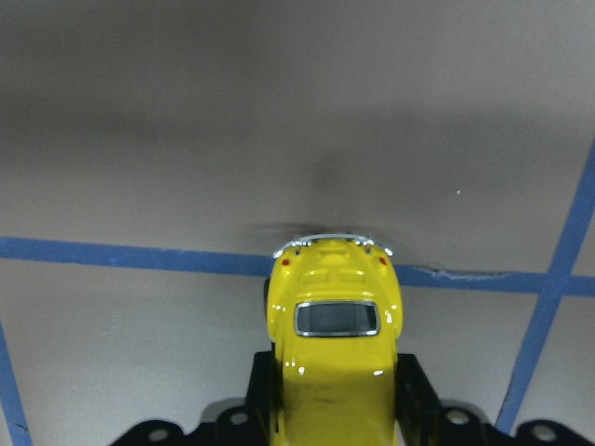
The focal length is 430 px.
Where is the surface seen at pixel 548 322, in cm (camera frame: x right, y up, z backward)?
(10.7, -4.4, -18.6)

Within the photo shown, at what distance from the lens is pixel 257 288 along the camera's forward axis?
7.04 inches

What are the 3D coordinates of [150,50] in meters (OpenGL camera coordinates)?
(-0.050, 0.057, -0.143)

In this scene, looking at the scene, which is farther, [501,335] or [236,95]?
[501,335]

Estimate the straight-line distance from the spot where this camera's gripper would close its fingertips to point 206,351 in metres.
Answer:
0.063

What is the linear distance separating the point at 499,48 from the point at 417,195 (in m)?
0.056

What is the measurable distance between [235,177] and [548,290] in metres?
0.137

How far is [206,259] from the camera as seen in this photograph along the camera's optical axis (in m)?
0.174

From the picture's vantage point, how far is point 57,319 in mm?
185

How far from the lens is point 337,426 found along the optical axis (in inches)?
4.91

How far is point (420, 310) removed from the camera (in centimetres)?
18.3

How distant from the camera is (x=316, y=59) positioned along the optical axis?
0.143 m

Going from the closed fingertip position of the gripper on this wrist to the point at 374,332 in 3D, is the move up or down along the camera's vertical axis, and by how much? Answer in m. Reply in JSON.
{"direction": "up", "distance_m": 0.025}

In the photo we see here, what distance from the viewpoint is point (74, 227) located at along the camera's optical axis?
168mm

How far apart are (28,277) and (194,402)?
93 millimetres

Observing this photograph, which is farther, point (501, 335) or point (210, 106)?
point (501, 335)

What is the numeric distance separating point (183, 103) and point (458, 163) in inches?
3.97

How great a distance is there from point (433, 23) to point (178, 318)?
0.492 feet

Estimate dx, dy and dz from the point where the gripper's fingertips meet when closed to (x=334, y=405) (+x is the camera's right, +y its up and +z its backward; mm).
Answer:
(-2, 5, 36)

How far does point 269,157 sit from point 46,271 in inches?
4.13

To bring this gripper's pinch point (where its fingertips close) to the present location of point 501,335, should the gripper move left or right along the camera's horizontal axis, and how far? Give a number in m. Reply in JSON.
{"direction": "right", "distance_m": 0.076}

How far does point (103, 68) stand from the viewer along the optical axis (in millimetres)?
145

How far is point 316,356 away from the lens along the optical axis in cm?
12.7

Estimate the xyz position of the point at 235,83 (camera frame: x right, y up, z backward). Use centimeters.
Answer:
(-2.2, 4.7, -14.6)

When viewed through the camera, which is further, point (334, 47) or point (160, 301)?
point (160, 301)
